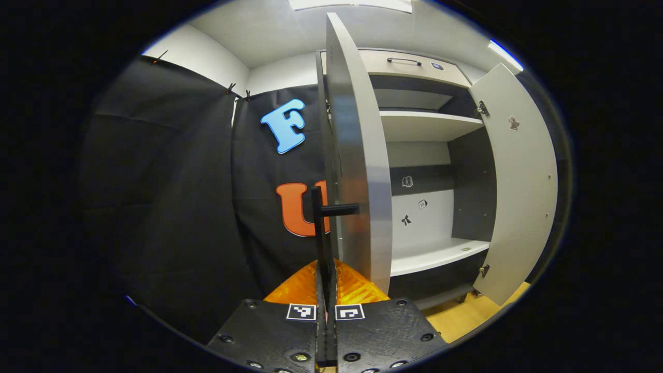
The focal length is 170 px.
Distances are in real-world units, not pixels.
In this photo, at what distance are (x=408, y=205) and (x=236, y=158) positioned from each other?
873 millimetres

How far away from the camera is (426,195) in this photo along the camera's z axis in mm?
569

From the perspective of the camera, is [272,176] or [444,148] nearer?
[444,148]

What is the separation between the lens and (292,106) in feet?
2.641

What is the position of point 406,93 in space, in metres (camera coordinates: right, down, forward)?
(0.256, -0.359, 0.425)

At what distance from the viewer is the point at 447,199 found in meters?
0.561

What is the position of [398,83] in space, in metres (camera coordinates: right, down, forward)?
(0.198, -0.346, 0.358)

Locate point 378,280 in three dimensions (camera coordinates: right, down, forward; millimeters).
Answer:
(39, 83, 110)

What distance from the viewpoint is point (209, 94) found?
1.846 ft

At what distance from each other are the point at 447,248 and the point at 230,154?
1.114 m

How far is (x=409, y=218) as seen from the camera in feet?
1.893

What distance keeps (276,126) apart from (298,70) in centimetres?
93.7

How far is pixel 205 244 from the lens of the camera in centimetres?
53.9

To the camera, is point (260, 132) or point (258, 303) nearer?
point (258, 303)

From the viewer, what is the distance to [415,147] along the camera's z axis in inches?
22.44

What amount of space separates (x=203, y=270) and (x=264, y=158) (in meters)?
0.707

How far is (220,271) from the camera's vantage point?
0.566 meters

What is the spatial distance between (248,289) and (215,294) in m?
0.223

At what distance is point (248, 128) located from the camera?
2.644 ft

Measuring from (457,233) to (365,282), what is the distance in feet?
2.194

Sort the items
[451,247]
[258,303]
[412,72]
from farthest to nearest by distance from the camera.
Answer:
[451,247] → [412,72] → [258,303]

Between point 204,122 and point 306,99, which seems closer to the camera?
point 204,122

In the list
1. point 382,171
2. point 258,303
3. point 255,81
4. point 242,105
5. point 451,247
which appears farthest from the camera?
point 255,81
